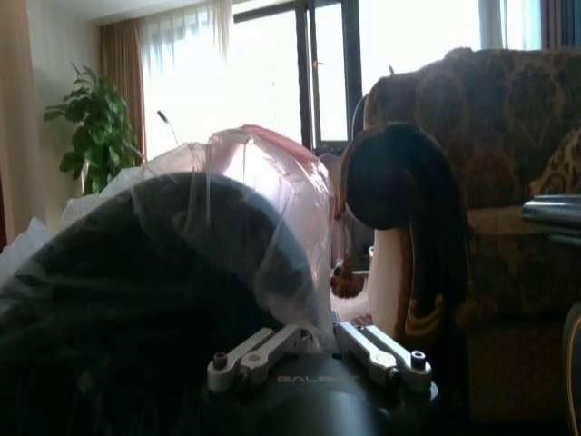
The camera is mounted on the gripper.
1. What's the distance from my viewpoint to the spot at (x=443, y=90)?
Approximately 125.0 cm.
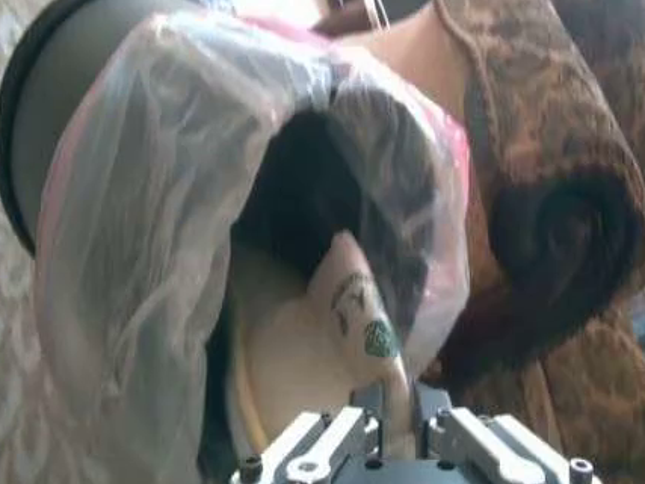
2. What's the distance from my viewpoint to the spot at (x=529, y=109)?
Approximately 63.3 cm.
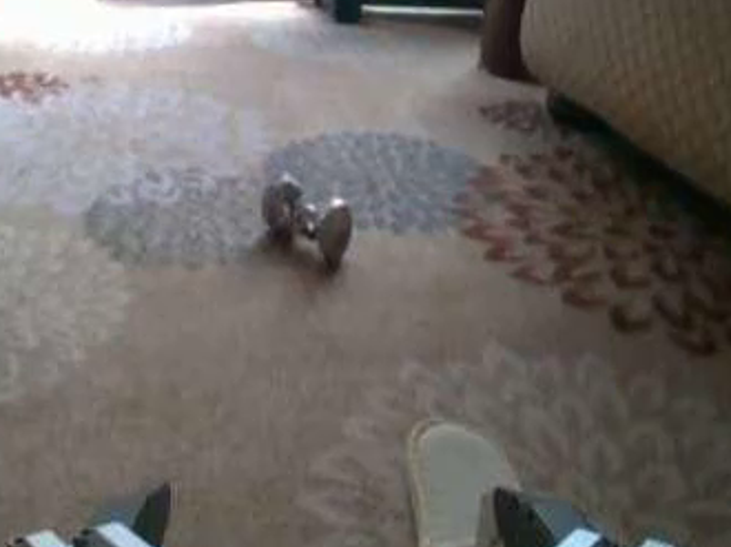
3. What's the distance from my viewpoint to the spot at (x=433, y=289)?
Approximately 79.7 cm.
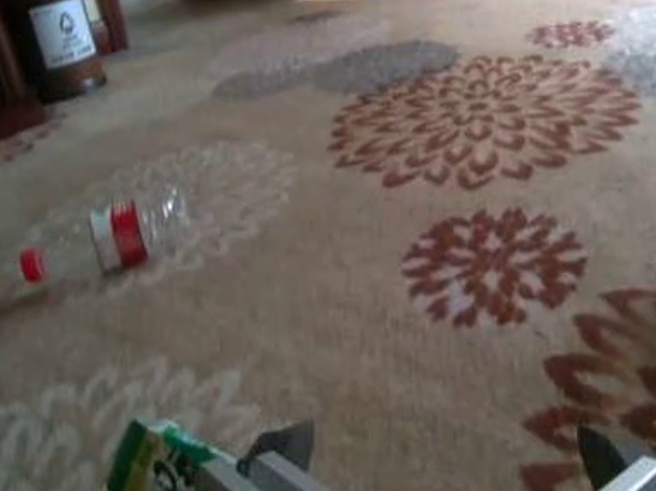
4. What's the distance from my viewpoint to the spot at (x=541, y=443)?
Approximately 40.5 cm.
